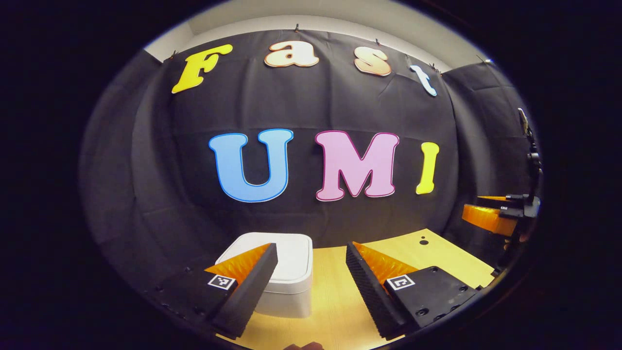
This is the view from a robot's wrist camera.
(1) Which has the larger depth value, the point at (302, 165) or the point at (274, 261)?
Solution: the point at (302, 165)
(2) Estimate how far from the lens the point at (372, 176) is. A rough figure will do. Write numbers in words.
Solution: sixty-two centimetres
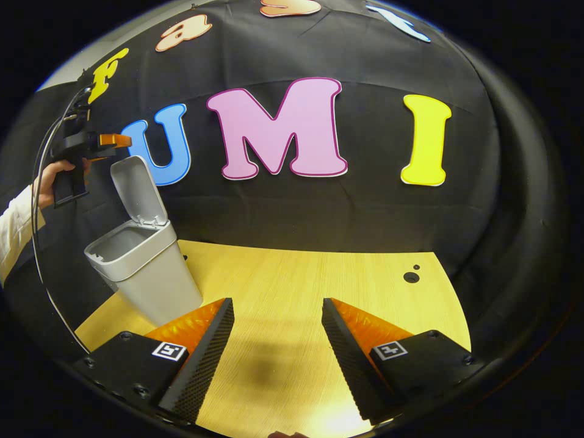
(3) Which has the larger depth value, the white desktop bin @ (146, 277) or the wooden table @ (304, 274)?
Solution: the wooden table
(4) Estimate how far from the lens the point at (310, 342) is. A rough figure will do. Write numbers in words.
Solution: thirty-seven centimetres
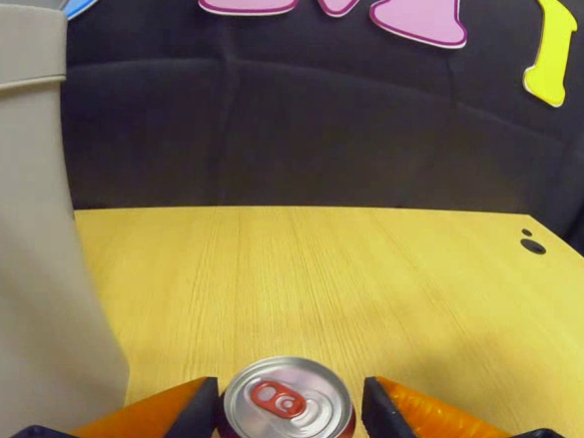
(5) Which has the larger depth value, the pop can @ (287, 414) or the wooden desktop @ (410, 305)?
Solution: the wooden desktop
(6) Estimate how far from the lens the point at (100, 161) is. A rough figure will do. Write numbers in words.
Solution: forty-two centimetres
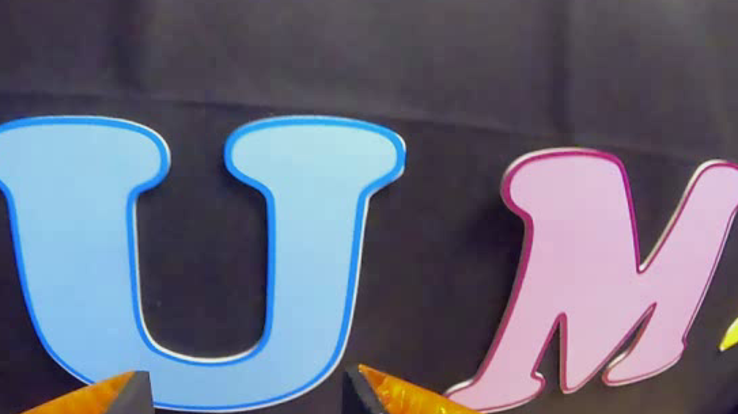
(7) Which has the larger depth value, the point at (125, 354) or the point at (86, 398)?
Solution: the point at (125, 354)
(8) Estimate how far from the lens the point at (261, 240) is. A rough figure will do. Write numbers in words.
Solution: thirty-three centimetres
